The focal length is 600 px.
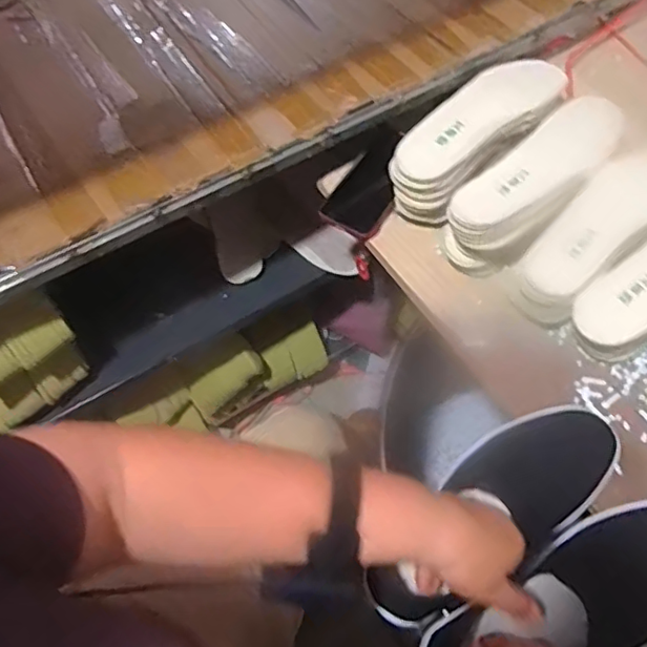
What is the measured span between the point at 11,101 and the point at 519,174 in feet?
1.920

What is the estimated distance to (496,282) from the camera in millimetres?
698

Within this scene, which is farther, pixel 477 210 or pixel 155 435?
pixel 477 210

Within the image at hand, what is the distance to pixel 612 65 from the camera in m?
0.846

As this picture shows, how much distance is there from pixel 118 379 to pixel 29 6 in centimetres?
52.6

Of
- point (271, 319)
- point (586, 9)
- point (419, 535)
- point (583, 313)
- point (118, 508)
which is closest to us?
point (118, 508)

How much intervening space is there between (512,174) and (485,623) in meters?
0.438

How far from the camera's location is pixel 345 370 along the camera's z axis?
1.329m

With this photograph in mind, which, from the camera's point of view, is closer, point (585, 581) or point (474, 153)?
point (585, 581)

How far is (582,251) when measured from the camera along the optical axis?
613 millimetres

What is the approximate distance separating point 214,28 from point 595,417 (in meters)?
0.670

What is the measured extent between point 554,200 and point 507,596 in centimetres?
39.8

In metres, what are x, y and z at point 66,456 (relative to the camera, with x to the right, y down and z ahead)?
(-0.147, 0.076, 0.347)

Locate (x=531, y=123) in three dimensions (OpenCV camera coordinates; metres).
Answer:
(0.241, -0.231, 0.698)

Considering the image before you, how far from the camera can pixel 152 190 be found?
2.125 feet

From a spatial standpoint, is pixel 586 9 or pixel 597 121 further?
pixel 586 9

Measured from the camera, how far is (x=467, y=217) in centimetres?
63.3

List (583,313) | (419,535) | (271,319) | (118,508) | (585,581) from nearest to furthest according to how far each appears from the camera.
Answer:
(118,508) < (419,535) < (585,581) < (583,313) < (271,319)

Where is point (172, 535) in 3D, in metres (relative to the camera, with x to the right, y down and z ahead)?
(-0.089, 0.125, 0.358)

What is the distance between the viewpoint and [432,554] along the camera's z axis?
41.7 cm

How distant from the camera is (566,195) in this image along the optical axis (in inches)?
25.16

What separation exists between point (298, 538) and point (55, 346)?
0.487 metres

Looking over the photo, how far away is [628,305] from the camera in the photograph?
22.96 inches
